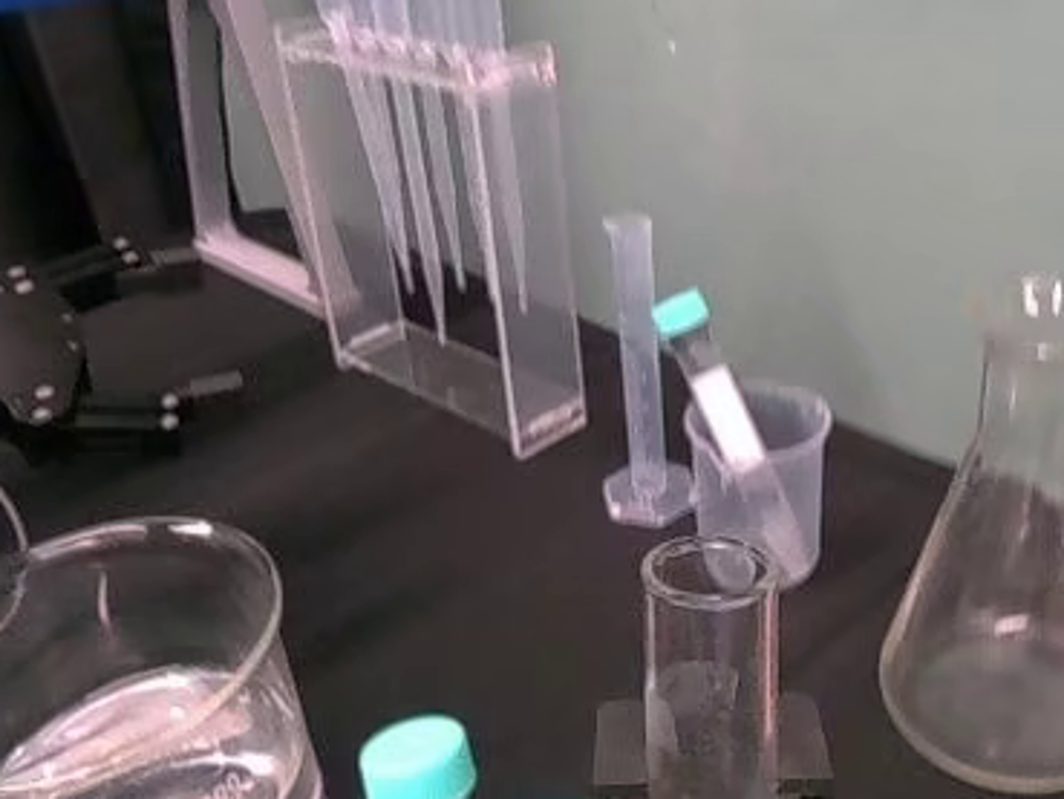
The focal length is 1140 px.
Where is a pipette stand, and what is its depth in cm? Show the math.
Location: (517, 396)
Endpoints: (415, 41), (448, 409)
Span in the image = sqrt((448 - 415)^2 + (409 - 41)^2) = 369 px
Physical span: about 19.1 cm
Depth = focal length * physical span / span in the image = 1140 * 19.1 / 369 = 59.0 cm
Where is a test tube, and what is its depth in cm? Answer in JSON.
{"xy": [707, 693], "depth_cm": 14.6}
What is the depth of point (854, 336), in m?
0.890
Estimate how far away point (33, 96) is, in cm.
101.0
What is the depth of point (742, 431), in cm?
43.3
